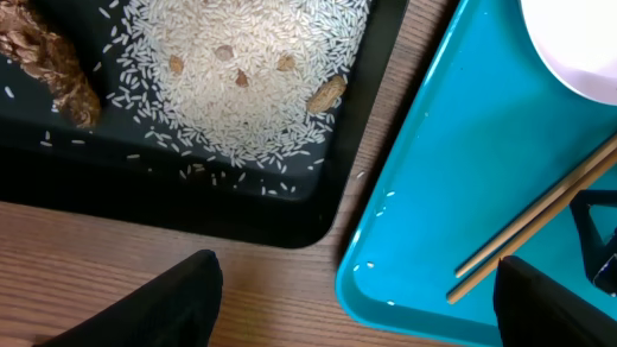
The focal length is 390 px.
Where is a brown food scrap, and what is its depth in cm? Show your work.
Location: (17, 32)
Edge pixels: (28, 74), (63, 37)
Span in the image = sqrt((63 - 28)**2 + (74 - 37)**2) = 51 px
True span ~ 2.5 cm
Distance from the camera = focal length * true span / span in the image = 390 * 2.5 / 51 = 19.1 cm
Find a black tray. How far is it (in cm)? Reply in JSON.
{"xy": [62, 178], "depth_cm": 23.0}
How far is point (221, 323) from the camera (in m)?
0.304
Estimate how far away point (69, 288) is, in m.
0.273
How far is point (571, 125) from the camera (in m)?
0.275
